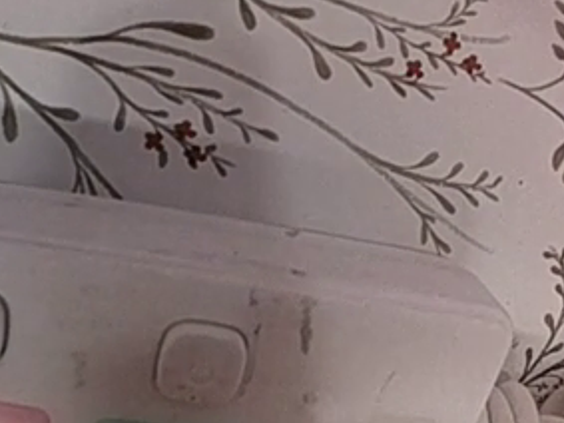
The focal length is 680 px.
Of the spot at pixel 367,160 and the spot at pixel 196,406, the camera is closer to the spot at pixel 196,406.
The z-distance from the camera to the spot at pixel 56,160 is 12.9 cm.
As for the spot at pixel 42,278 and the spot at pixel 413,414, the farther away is the spot at pixel 413,414.
